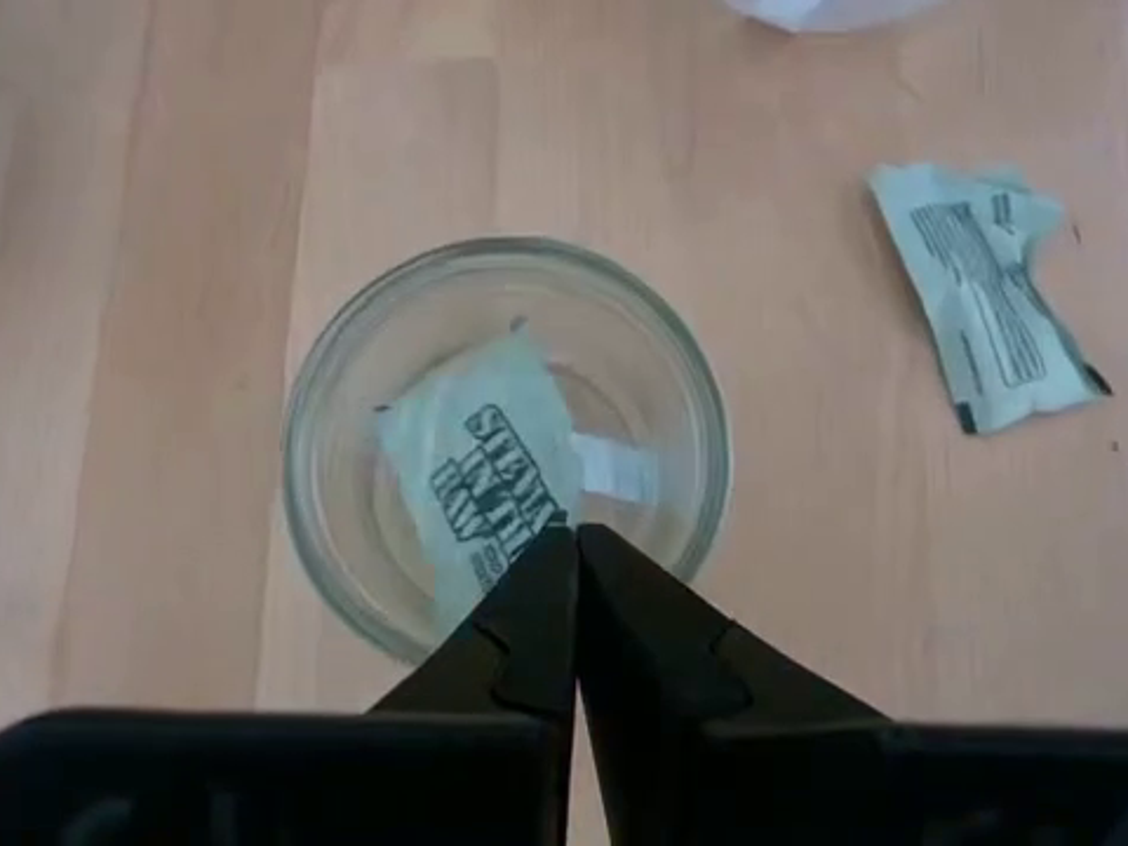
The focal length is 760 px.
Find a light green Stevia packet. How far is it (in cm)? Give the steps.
Location: (971, 224)
Opposite edges: (959, 176), (1047, 411)
Size in the image = sqrt((1047 - 959)^2 + (411 - 176)^2) = 251 px
Actual size ≈ 5.3 cm
Depth = focal length * actual size / size in the image = 760 * 5.3 / 251 = 16.0 cm
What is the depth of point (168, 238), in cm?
18.0
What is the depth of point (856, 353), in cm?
16.1
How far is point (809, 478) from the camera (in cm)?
15.7
